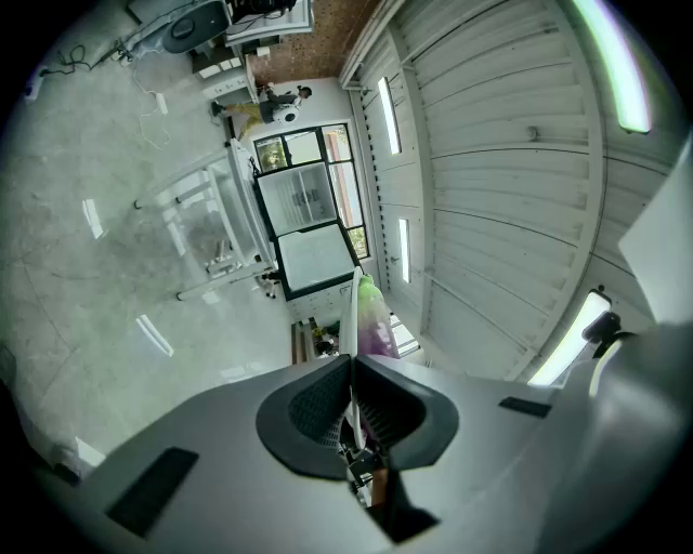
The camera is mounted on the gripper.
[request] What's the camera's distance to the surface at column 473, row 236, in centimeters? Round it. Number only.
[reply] 174
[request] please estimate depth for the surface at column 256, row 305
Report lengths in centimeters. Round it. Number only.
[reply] 220
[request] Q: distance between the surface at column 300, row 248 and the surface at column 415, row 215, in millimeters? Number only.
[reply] 2501
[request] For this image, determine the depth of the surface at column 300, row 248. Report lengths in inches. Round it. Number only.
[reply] 38
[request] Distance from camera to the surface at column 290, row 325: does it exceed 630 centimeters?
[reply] no
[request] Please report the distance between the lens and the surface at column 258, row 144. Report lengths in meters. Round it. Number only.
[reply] 2.88
